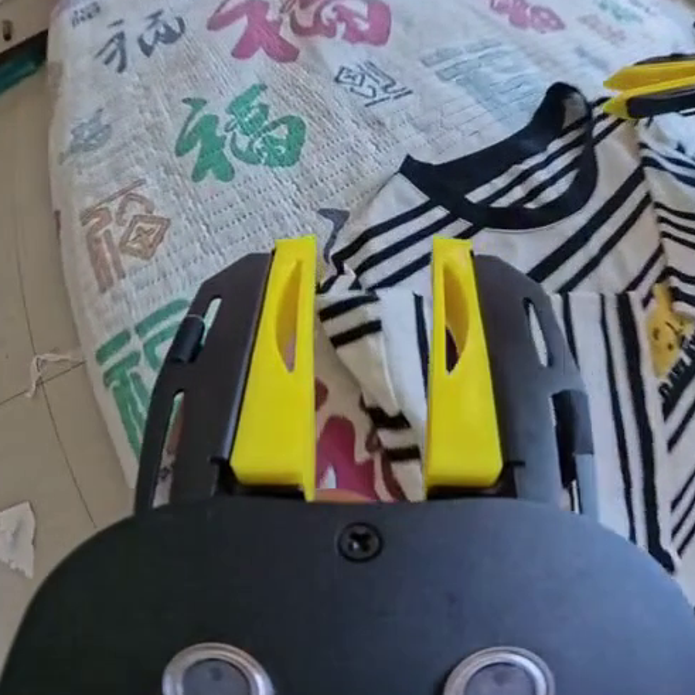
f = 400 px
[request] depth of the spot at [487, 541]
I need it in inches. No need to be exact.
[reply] Approximately 2 in.
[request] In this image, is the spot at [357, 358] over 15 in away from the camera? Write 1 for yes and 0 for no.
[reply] 0
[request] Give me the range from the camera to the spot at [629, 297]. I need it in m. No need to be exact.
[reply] Approximately 0.28 m.
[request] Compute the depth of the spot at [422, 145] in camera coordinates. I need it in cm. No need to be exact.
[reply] Approximately 31 cm.
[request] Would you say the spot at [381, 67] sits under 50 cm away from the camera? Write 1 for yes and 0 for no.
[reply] 1
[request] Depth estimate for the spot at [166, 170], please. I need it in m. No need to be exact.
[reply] Approximately 0.30 m.
